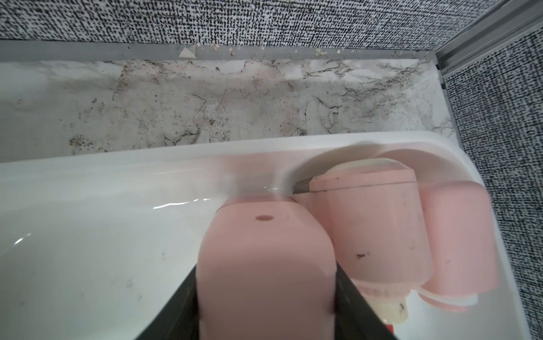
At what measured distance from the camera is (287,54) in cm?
21.7

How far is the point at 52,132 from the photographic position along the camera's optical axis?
148 mm

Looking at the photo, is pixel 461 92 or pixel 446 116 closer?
pixel 446 116

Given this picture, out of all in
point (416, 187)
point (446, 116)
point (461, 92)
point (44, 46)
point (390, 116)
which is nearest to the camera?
point (416, 187)

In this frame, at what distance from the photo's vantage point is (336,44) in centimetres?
24.5

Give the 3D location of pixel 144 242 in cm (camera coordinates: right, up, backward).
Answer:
(-9.5, -5.7, -14.9)

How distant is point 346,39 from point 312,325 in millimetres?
283

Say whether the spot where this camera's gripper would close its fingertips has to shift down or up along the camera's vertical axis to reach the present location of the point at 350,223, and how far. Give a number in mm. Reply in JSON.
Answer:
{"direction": "up", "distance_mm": 21}

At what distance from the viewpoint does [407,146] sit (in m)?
0.135

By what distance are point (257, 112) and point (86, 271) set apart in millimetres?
180

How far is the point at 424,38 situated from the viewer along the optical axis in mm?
270

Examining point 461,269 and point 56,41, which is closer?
point 461,269

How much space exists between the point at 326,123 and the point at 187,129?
0.465 feet

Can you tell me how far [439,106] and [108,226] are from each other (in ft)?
1.263

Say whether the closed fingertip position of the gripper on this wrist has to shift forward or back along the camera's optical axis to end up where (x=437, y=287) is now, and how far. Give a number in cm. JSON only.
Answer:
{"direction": "forward", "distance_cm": 1.9}

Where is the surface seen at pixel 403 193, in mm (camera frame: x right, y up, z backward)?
(74, -14, -101)

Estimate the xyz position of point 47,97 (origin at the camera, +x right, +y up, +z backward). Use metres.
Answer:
(-0.172, 0.049, -0.150)

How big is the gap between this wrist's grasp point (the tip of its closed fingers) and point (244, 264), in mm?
37

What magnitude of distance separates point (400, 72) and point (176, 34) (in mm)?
269

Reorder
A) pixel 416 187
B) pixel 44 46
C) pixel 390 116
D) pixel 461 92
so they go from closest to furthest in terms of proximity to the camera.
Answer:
pixel 416 187
pixel 44 46
pixel 390 116
pixel 461 92

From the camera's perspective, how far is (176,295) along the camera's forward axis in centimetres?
6.0

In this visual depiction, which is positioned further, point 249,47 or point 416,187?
point 249,47

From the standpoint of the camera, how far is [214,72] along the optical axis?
18.6 cm

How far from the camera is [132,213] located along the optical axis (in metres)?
0.150

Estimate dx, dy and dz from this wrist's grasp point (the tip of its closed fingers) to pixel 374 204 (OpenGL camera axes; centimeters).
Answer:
(5.7, 3.1, -0.5)

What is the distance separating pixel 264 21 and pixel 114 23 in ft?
0.460

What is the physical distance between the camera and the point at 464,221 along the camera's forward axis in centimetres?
11.7
